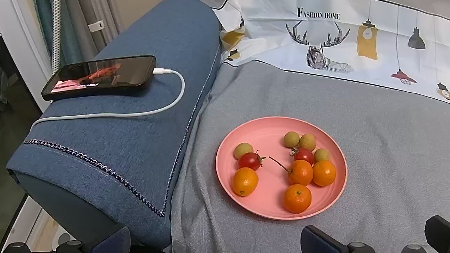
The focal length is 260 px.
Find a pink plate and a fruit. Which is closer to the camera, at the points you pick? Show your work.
Pink plate: pixel (264, 134), depth ≈ 43.9 cm
Fruit: pixel (297, 198), depth ≈ 32.9 cm
Comparison: 32.9 < 43.9
Closer to the camera: fruit
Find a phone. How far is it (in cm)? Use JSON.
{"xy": [121, 75], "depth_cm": 30.9}
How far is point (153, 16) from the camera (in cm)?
49.8
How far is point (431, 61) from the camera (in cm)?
53.2
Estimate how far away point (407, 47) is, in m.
0.56
